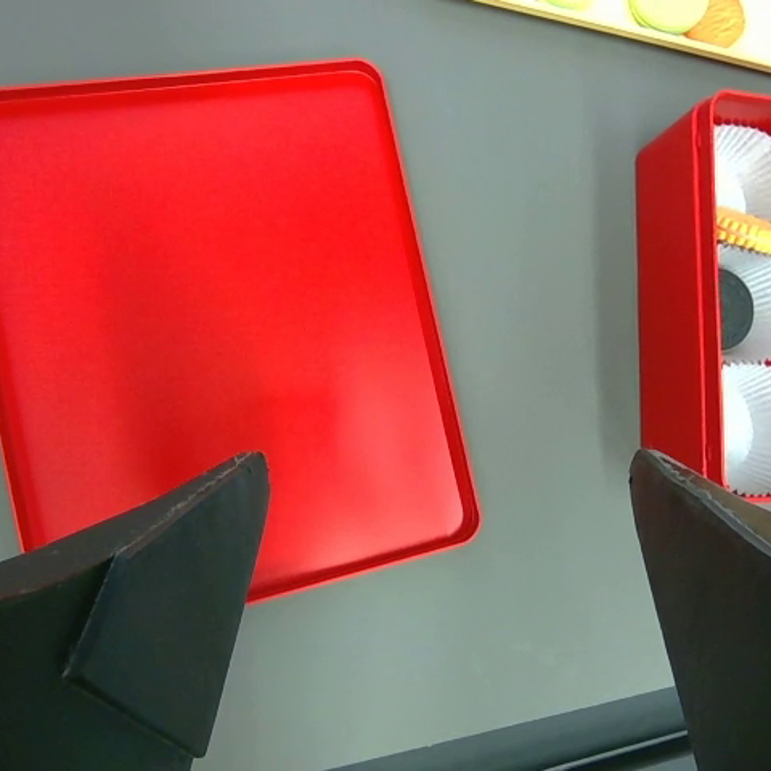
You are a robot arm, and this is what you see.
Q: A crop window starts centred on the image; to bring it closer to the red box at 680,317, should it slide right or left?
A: right
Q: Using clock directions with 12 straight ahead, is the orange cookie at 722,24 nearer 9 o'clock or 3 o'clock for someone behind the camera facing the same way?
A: 3 o'clock
